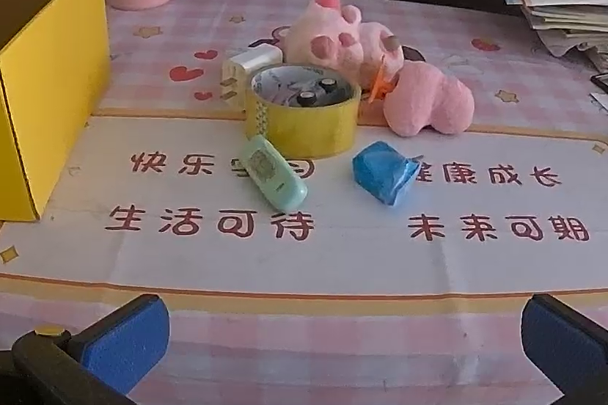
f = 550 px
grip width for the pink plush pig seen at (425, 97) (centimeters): 5.1
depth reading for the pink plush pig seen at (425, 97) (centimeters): 44.2
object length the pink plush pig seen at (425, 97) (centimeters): 7.6
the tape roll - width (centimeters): 8.5
